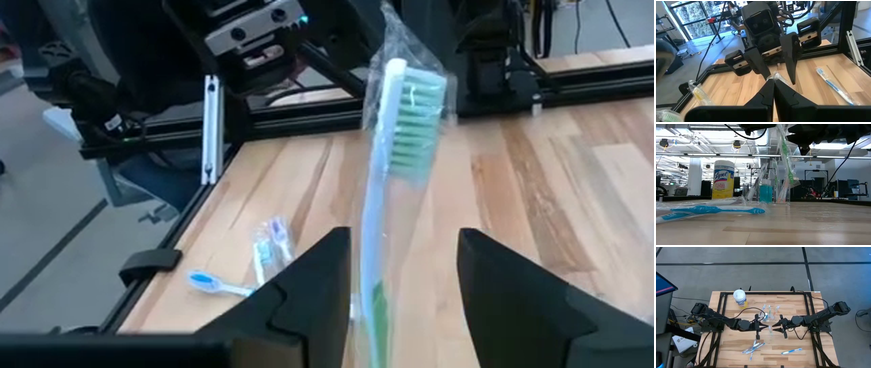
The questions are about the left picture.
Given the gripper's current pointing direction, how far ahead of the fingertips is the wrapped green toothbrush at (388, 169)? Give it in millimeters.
Estimated 14 mm.
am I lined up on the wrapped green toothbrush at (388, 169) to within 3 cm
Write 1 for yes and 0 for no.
1
